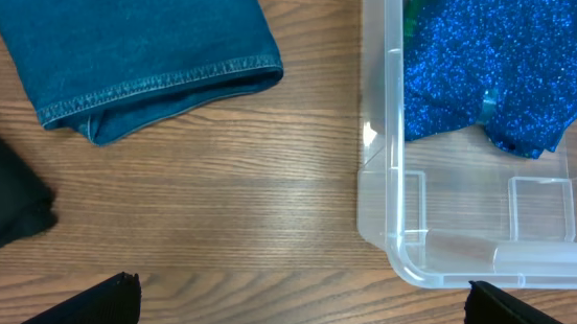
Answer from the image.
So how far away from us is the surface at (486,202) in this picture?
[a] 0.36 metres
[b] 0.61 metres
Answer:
a
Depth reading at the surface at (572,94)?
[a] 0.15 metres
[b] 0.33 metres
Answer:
b
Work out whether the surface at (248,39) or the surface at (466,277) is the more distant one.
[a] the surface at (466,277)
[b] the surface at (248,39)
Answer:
b
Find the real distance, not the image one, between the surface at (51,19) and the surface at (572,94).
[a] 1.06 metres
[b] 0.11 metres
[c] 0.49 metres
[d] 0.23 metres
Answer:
c
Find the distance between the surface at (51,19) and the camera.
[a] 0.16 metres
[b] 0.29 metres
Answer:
b
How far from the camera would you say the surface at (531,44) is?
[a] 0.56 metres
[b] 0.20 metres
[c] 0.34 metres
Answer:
c
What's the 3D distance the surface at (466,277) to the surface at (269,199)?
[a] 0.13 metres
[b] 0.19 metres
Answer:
b
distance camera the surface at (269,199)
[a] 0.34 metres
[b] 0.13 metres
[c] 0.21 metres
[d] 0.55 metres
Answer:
a
